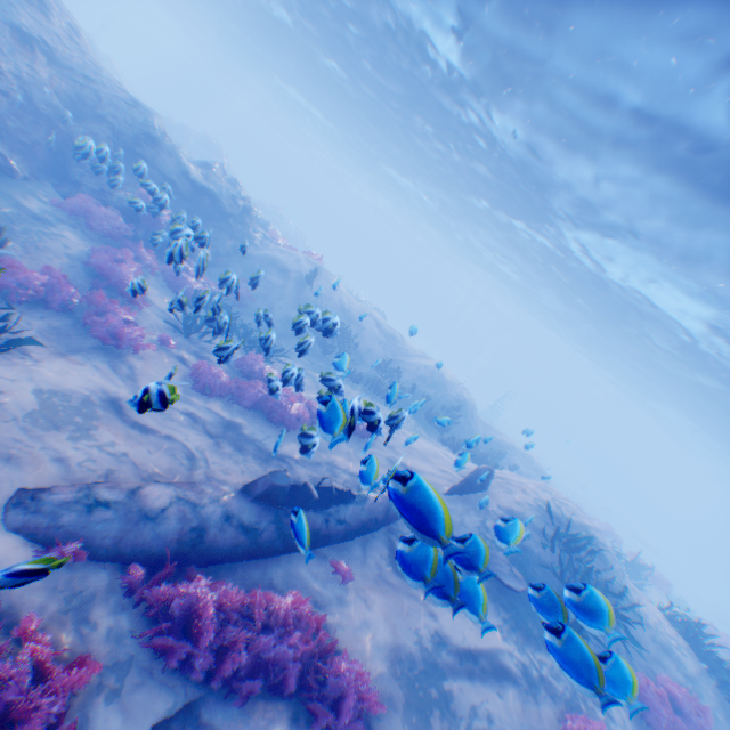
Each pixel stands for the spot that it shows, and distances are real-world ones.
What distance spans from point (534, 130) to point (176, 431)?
625 inches

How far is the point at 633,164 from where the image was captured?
38.4 ft

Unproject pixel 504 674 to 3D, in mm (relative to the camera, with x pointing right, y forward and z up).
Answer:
(2544, 6645, -5637)

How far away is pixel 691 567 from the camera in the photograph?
61.4m

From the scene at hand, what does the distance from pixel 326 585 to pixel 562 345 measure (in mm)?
51220

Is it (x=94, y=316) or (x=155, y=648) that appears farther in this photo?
(x=94, y=316)

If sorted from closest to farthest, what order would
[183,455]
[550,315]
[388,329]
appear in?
1. [183,455]
2. [388,329]
3. [550,315]

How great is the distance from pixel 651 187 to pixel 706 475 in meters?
67.8

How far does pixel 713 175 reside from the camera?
32.6 ft

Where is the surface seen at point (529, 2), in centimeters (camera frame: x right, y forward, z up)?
(425, 942, 935)

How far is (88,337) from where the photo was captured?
8156 millimetres

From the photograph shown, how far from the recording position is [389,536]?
8.23 meters

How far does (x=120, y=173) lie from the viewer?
998cm

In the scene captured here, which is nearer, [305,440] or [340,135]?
[305,440]

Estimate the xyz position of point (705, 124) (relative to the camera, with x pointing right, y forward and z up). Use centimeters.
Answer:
(829, 888, 584)

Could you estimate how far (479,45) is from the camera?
39.4ft

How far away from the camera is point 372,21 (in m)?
15.3

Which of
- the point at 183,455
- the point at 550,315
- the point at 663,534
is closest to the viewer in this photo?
the point at 183,455

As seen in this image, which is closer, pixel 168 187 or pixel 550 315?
pixel 168 187

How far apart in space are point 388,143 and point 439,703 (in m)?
31.4

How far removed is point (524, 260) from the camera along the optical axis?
29.0m

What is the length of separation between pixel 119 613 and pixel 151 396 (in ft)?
12.3

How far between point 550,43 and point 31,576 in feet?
48.3
